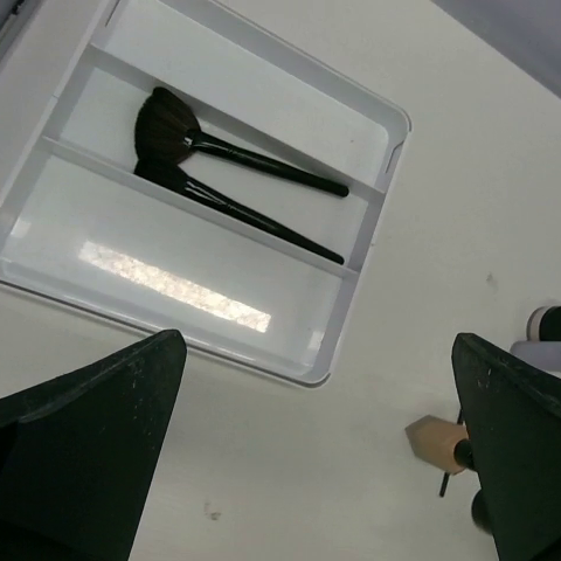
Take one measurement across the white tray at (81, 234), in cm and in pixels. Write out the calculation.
True span ≈ 26.8 cm
Opposite edges: (42, 121), (373, 233)
Apparent span = √((373 − 42)² + (233 − 121)²) = 349 px
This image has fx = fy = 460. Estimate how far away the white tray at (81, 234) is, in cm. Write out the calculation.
Distance = focal length × true span / apparent span = 460 × 26.8 / 349 = 35.3 cm
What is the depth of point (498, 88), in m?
0.52
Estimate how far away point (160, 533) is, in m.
0.36
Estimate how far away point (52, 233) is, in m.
0.34
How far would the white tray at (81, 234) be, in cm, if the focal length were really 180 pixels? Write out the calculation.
Distance = focal length × true span / apparent span = 180 × 26.8 / 349 = 13.8 cm
